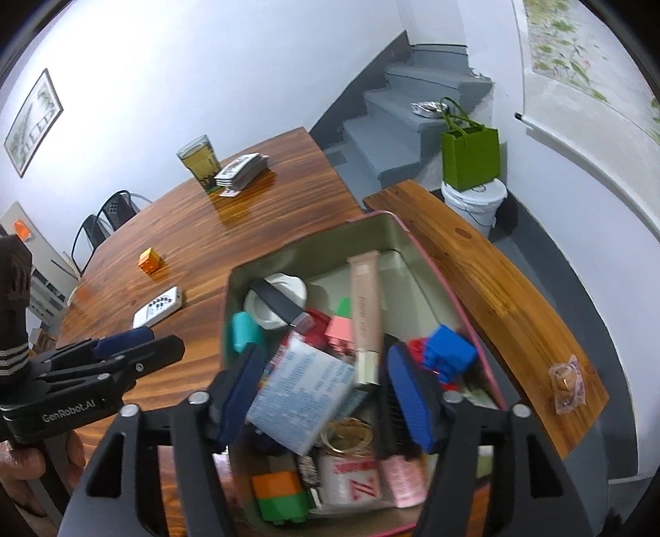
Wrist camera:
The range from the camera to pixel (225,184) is 19.1 in.
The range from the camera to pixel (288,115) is 62.0 in.
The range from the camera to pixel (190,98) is 51.2 in.
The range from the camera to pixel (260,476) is 5.5 in.
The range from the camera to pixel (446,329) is 5.9 in.
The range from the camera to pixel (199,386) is 9.4 in.
